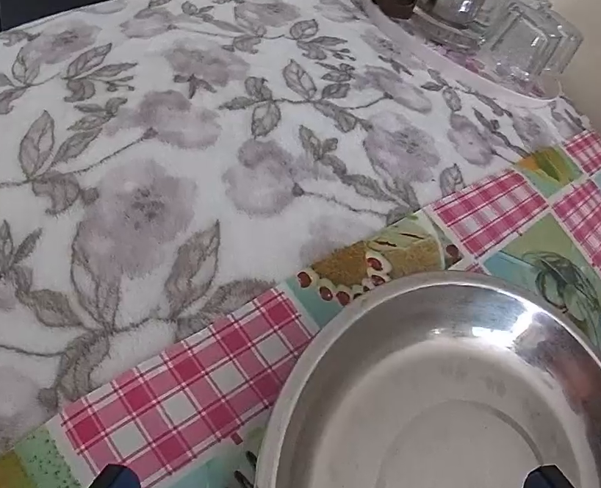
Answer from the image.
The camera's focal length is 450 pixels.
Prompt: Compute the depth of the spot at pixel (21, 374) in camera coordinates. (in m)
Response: 0.169

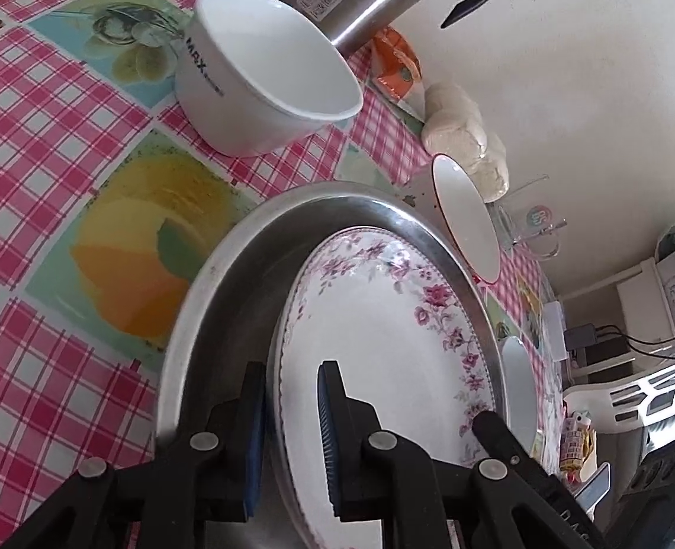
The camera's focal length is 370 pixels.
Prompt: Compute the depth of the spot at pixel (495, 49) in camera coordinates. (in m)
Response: 0.443

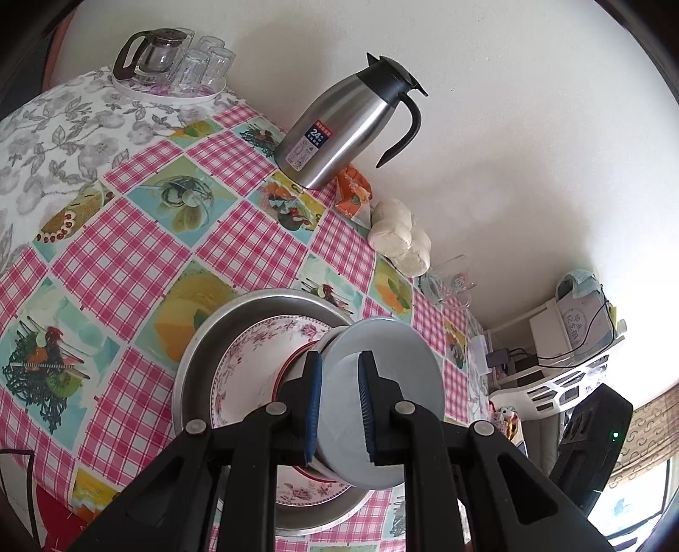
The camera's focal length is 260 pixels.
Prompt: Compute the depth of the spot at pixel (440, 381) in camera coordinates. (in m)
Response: 0.186

